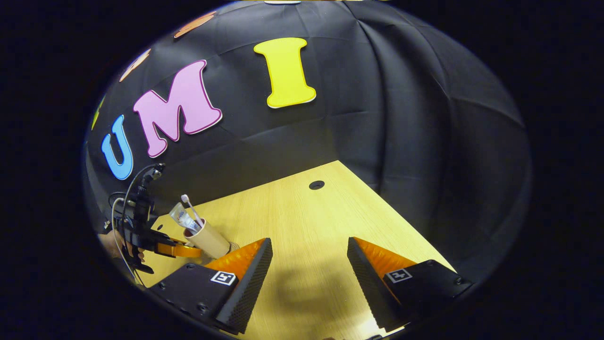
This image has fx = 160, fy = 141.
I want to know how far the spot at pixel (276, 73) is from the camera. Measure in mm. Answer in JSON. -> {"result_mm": 379}
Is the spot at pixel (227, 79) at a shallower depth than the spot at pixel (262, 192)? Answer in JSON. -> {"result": true}
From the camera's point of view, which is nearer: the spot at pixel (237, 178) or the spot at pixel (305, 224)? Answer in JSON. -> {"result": "spot at pixel (305, 224)"}
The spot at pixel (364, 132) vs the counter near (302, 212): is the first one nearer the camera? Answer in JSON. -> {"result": false}
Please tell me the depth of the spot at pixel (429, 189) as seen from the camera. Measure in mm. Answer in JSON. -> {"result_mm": 429}
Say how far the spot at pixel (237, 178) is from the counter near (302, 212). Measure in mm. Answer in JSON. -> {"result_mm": 322}
